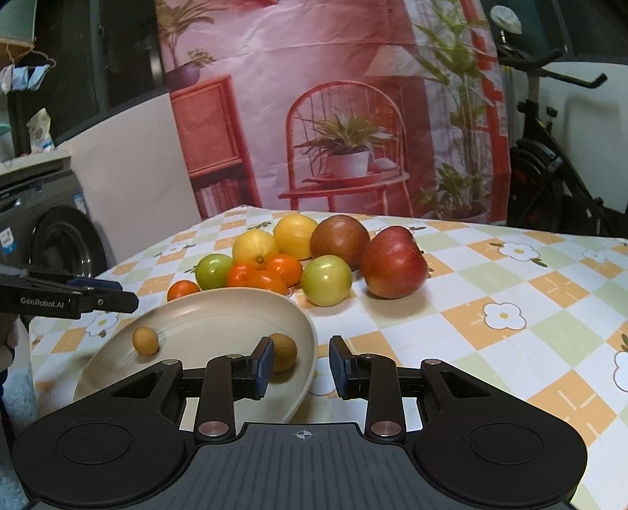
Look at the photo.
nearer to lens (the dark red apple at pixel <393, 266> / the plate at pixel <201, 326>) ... The dark red apple.
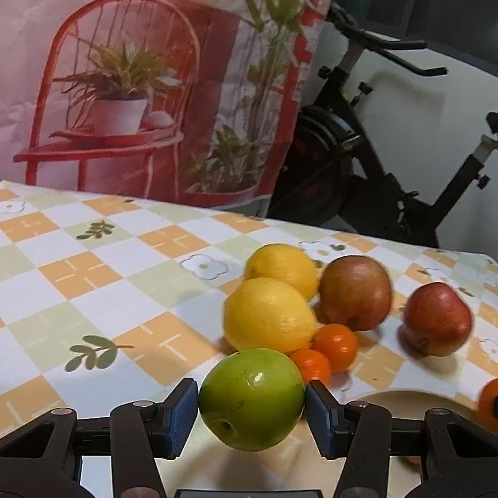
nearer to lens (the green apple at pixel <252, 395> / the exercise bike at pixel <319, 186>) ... The green apple.
